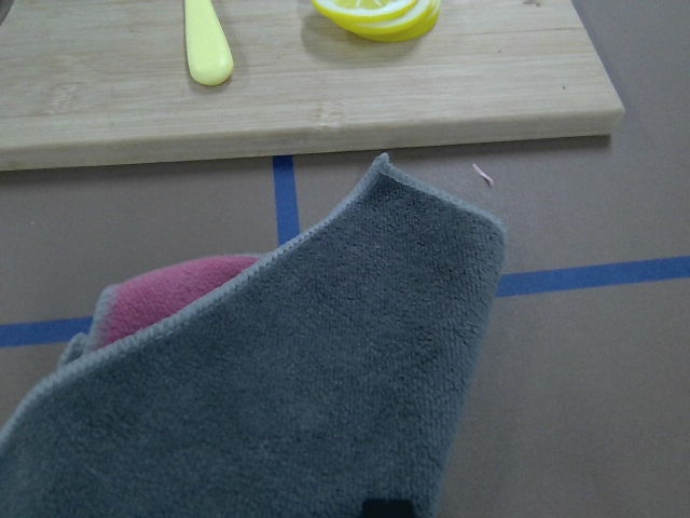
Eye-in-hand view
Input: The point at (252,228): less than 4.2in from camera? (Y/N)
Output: N
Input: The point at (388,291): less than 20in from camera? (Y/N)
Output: Y
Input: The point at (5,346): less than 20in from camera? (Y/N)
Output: Y
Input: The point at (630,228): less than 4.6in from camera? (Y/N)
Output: N
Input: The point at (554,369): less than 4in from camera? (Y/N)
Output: N
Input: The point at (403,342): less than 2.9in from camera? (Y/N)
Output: N
